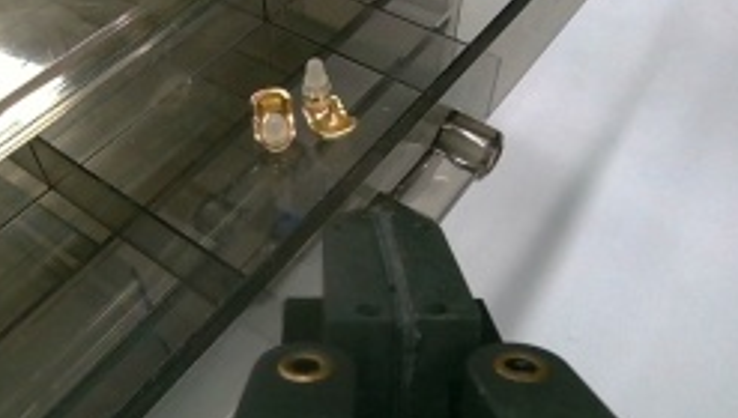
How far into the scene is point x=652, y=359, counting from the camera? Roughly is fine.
8 inches
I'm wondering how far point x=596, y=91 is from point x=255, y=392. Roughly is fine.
9 inches
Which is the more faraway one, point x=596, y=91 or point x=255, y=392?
Point x=596, y=91
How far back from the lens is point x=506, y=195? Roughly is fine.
9 inches
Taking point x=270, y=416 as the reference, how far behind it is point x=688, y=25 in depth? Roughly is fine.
9 inches
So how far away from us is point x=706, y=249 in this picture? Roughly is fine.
9 inches
